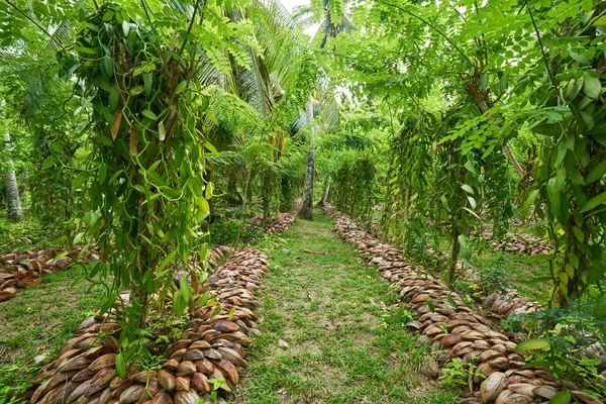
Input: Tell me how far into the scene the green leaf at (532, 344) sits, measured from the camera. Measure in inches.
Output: 73 in
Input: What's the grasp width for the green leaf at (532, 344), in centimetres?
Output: 5 cm
